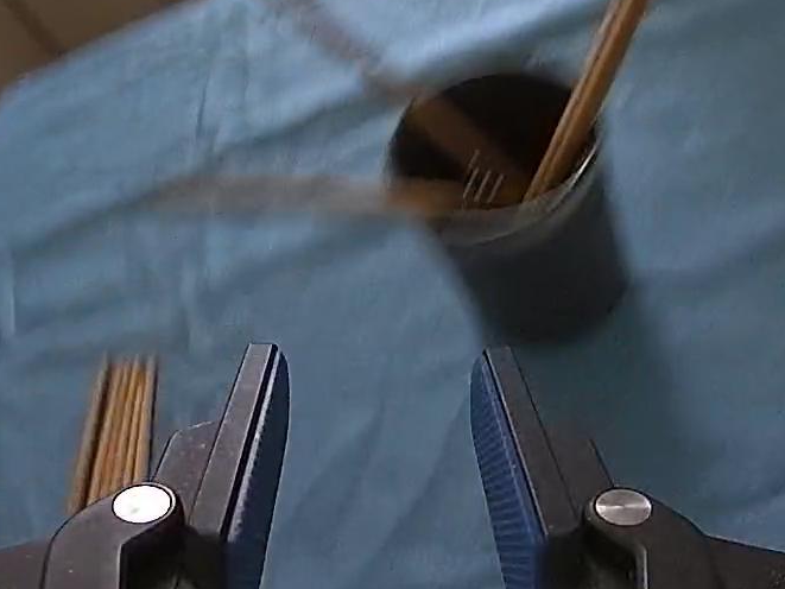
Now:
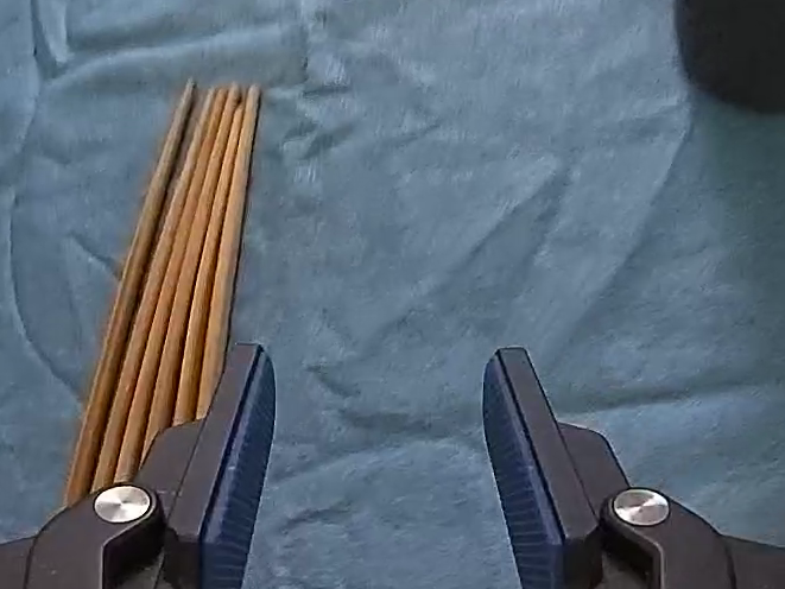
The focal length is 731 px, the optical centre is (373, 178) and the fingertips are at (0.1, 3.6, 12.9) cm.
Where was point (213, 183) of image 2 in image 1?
[126, 436]
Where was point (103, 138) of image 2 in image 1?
[48, 400]
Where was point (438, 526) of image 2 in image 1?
out of view
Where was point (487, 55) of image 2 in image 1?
[323, 317]
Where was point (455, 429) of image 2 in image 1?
out of view
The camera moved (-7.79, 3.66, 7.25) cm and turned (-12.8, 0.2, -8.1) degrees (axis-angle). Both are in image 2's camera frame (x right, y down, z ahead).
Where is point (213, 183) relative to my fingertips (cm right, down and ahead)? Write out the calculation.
Match in image 1: (126, 436)
Lens distortion: too large to triangulate
Estimated depth ~ 30.1 cm
Right of the camera = (x - centre x) * depth / focal length = (213 - 373) * 30.1 / 731 = -6.6 cm
Down from the camera = (y - centre y) * depth / focal length = (183 - 178) * 30.1 / 731 = 0.2 cm
Offset = (right, down, depth) - fingertips = (-6.6, 0.2, 30.1) - (0.1, 3.6, 12.9) = (-6.7, -3.4, 17.2) cm
Would the fingertips close on that exact spot? no
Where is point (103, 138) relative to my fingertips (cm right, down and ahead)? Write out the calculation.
Match in image 1: (48, 400)
Lens distortion: too large to triangulate
Estimated depth ~ 34.0 cm
Right of the camera ~ -13.2 cm
Down from the camera ~ -1.9 cm
Offset = (right, down, depth) - fingertips = (-13.2, -1.9, 34.0) - (0.1, 3.6, 12.9) = (-13.3, -5.5, 21.1) cm
Would the fingertips close on that exact spot? no
